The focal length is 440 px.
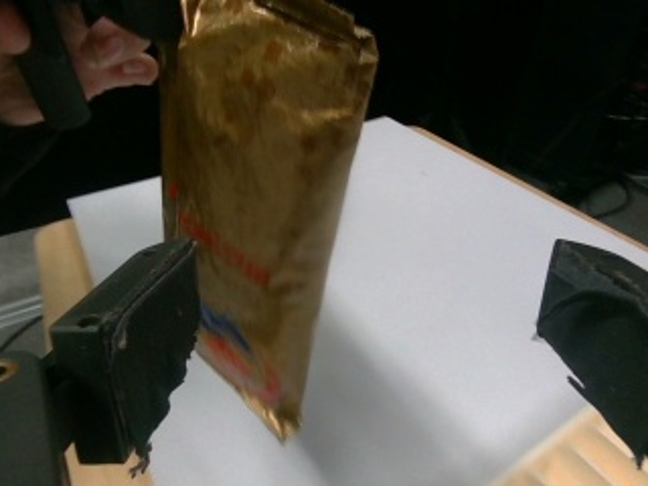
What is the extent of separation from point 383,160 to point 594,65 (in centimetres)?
108.4

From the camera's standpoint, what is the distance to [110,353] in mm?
62

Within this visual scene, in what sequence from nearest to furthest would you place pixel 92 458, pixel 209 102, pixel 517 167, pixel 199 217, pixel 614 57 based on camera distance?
pixel 92 458, pixel 209 102, pixel 199 217, pixel 614 57, pixel 517 167

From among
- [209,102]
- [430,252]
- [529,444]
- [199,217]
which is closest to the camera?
[209,102]

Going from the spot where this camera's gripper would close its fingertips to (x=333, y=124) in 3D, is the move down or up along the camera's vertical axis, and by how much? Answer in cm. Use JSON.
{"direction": "up", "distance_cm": 3.5}

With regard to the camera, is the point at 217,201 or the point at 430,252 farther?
the point at 430,252

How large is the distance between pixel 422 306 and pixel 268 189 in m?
0.302

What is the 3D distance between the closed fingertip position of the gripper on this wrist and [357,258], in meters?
0.342

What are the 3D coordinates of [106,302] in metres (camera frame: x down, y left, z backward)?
(0.009, 0.033, -0.067)

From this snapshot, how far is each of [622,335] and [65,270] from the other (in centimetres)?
51.5

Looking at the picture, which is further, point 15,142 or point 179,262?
point 15,142

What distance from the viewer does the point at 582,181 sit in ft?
5.218

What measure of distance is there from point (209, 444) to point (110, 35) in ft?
0.832

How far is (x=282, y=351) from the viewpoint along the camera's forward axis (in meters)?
0.160

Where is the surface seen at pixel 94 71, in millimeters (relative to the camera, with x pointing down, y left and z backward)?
(-89, 120, -228)

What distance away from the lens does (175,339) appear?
8.2 centimetres

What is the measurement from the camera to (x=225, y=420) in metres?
0.314

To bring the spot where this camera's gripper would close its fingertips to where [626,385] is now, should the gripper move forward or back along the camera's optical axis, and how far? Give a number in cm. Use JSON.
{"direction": "back", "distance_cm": 4.1}

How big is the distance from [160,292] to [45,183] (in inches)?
56.43

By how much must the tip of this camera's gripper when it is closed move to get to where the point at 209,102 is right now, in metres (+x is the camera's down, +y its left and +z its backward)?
(-0.047, 0.043, -0.016)

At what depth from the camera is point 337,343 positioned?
1.205 feet

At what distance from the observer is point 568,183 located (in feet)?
5.155

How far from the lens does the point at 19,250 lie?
1510 millimetres

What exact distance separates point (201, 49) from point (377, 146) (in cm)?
55.3

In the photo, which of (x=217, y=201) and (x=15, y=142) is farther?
(x=15, y=142)

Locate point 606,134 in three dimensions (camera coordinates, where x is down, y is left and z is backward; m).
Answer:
(-0.393, -1.023, -1.579)

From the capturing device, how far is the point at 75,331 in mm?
60
